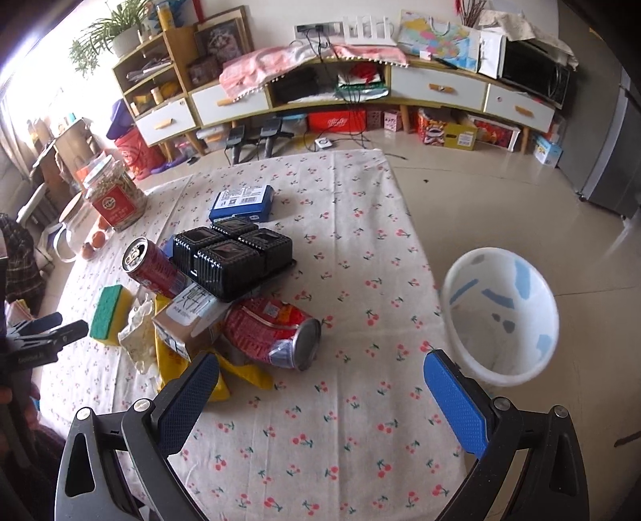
I want the depth gap: how far behind point [333, 303] is point [175, 163]?
Options: 89.9 centimetres | 156.4 centimetres
89.9 centimetres

From the camera's point of view, which is nearer: point [198, 402] or point [306, 287]?
Options: point [198, 402] | point [306, 287]
point [198, 402]

What is the distance between the camera and point [309, 381]?
Options: 42.9 centimetres | 22.1 centimetres
22.1 centimetres

Depth to point [372, 341], please.
Options: 23.5 centimetres | 14.9 centimetres
23.5 centimetres

how far away is point [388, 388] from the camera in this shot
Options: 8.9 centimetres | 32.2 centimetres | 13.6 centimetres | 20.9 centimetres
20.9 centimetres

Please determine how far apart point [306, 287] and point [175, 163] are.
Options: 142.5 centimetres | 78.3 centimetres
142.5 centimetres

